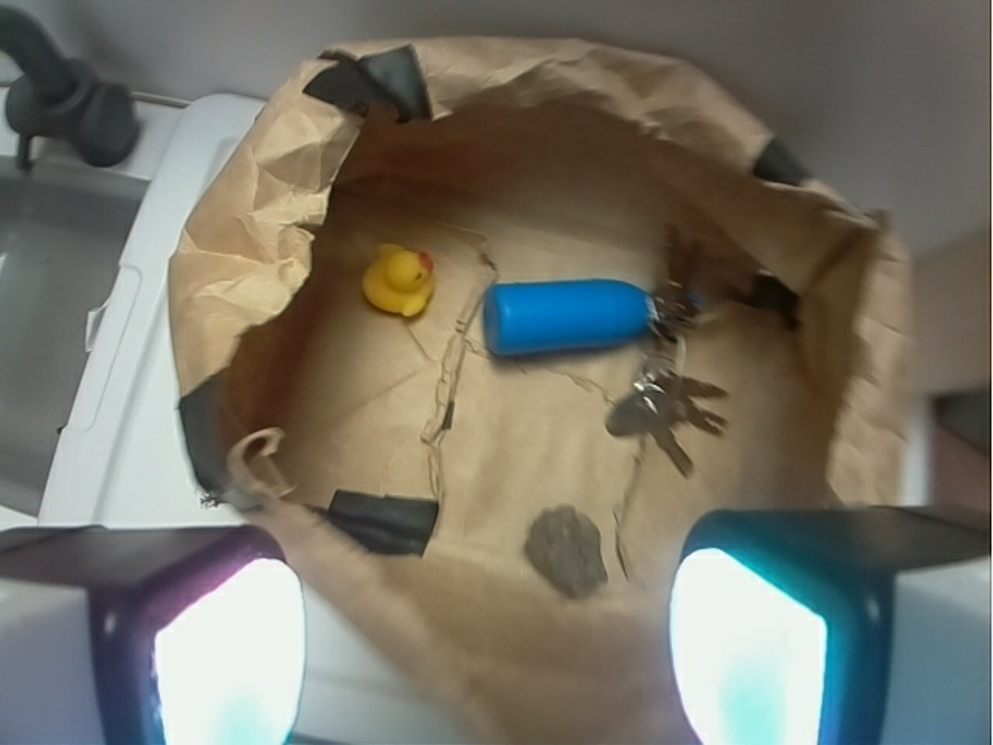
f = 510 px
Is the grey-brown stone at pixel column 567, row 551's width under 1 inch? no
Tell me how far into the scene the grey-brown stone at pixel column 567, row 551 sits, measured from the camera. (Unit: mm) Roughly 239 millimeters.
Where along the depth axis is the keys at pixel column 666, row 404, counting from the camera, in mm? The keys at pixel column 666, row 404 sits about 260 millimeters away.
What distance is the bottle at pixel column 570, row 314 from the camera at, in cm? Close to 23.4 centimeters.
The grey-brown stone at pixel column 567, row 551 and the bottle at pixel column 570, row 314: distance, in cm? approx 11.1 centimeters
